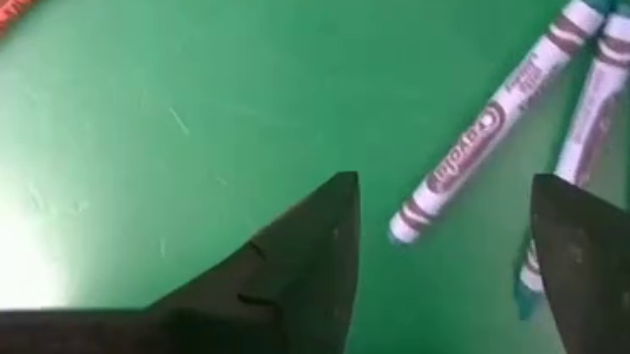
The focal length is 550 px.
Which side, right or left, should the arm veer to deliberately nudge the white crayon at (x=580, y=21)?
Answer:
Right.
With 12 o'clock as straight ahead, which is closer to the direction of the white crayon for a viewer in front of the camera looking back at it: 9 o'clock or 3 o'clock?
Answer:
9 o'clock.
